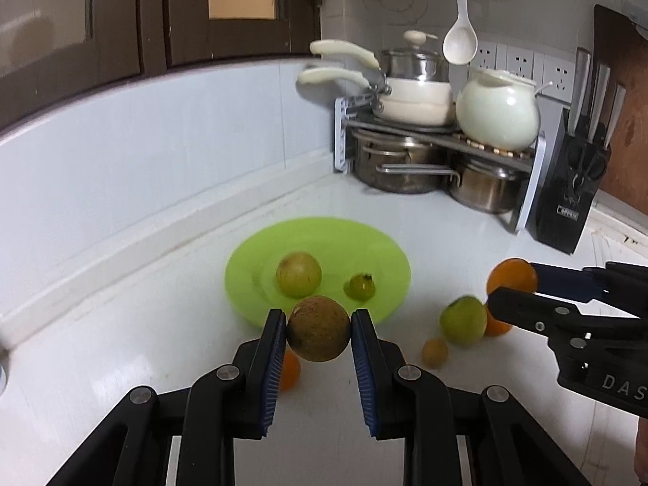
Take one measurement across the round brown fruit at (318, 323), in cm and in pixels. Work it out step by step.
Real size ≈ 2.8 cm
Opposite edges: (318, 295), (318, 361)
Size in pixels = 361 - 295 = 66 px
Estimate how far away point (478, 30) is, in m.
0.449
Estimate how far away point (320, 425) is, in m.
0.210
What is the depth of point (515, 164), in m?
0.376
